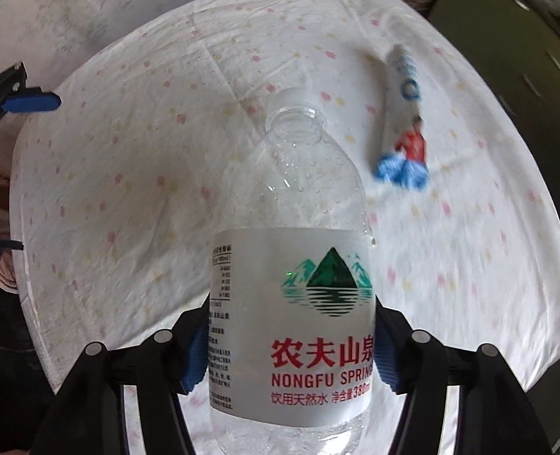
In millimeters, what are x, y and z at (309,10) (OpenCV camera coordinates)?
(29, -238, 197)

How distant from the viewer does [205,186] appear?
0.17 meters

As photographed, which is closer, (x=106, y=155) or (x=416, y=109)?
(x=416, y=109)

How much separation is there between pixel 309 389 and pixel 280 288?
0.114ft

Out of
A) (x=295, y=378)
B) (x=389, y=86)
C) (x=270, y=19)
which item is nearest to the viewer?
(x=295, y=378)

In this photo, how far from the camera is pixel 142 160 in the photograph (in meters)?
0.17

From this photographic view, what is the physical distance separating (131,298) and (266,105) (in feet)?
0.58

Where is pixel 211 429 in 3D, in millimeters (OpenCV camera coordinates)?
(-53, 151, 138)

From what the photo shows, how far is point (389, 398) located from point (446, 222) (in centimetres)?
13.9

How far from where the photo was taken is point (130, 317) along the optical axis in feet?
0.50

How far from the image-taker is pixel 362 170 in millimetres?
166

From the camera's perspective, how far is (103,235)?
163mm

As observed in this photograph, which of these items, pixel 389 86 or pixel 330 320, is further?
pixel 389 86

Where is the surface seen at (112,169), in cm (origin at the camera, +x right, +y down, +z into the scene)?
(-13.9, -4.7, 17.1)

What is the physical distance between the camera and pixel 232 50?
0.19 meters

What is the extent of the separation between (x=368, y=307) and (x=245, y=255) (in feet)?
0.15

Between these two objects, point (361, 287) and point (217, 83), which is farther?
point (217, 83)

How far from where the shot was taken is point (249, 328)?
7.5 centimetres

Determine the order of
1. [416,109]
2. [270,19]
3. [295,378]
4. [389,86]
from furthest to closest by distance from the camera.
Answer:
[270,19]
[389,86]
[416,109]
[295,378]

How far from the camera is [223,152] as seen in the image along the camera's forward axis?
17.0 centimetres

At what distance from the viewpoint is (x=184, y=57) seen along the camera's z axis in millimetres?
188

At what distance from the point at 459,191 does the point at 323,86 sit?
140mm

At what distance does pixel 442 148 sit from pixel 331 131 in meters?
0.10
